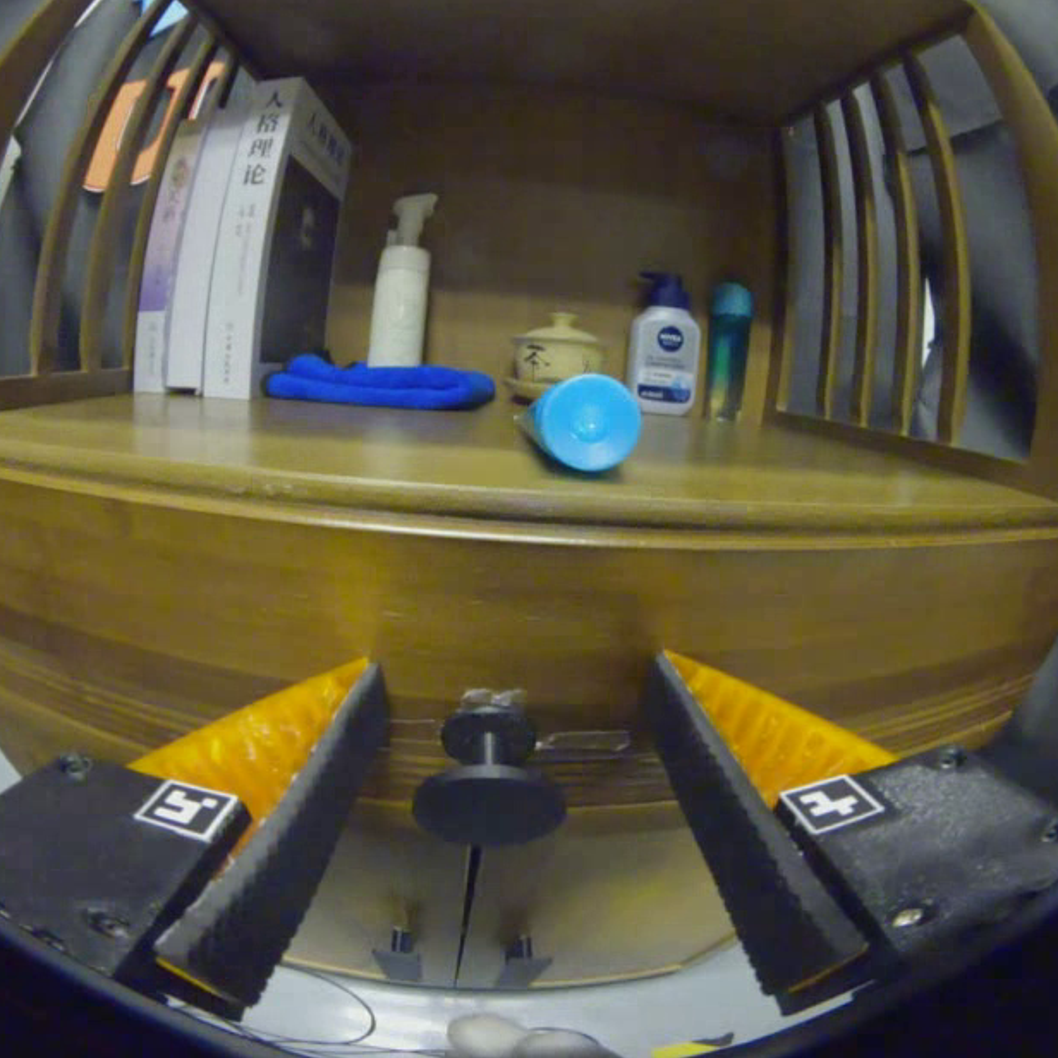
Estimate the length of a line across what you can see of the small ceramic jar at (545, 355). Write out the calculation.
Real size ≈ 7.3 cm
Endpoints: (508, 371), (594, 336)
Size in pixels = √((594 − 508)² + (371 − 336)²) = 93 px
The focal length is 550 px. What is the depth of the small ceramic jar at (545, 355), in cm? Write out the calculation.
Distance = focal length × real size / size in pixels = 550 × 7.3 / 93 = 43.2 cm
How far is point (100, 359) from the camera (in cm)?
27.7
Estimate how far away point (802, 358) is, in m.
0.435
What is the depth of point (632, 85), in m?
0.409
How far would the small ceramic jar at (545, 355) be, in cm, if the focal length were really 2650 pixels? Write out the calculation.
Distance = focal length × real size / size in pixels = 2650 × 7.3 / 93 = 208.0 cm
